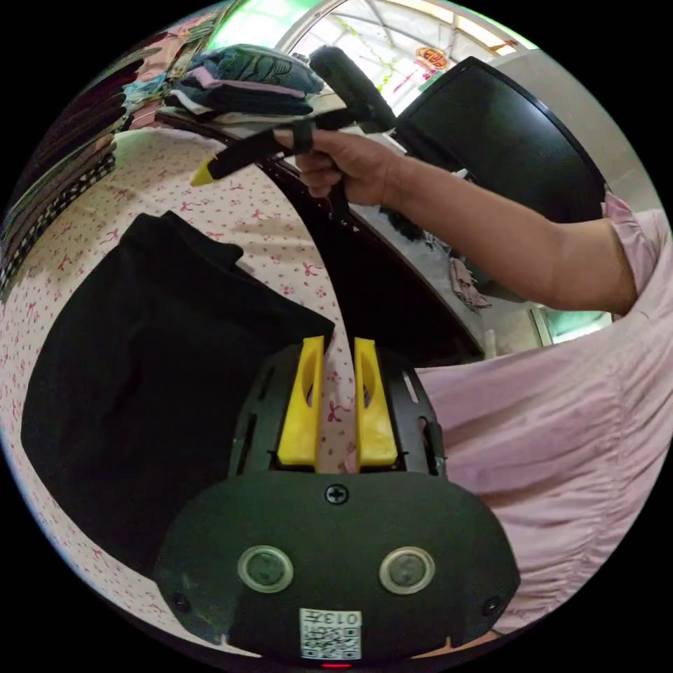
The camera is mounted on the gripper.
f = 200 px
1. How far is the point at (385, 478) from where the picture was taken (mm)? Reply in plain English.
The distance from the camera to the point at (385, 478) is 49 millimetres.
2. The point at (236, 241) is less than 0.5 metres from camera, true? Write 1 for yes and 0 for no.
1
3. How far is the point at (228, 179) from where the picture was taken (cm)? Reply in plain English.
The depth of the point at (228, 179) is 22.5 centimetres.
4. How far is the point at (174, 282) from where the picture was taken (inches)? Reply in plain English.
From where the picture was taken, the point at (174, 282) is about 5.6 inches away.
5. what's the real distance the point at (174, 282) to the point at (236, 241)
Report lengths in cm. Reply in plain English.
In the real scene, the point at (174, 282) and the point at (236, 241) are separated by 9.5 centimetres, point to point.
